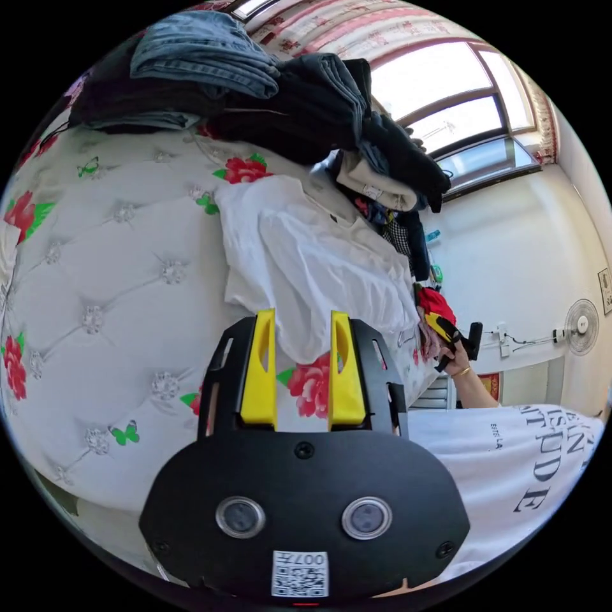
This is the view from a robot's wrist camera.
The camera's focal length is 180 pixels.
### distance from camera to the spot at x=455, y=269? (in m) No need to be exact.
1.70 metres

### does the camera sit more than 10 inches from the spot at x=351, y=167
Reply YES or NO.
YES

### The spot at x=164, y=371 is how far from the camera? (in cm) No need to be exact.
18 centimetres

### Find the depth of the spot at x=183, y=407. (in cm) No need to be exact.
18 centimetres

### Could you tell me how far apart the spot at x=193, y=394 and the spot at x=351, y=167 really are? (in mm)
749 millimetres

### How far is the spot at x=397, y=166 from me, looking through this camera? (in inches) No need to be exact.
17 inches

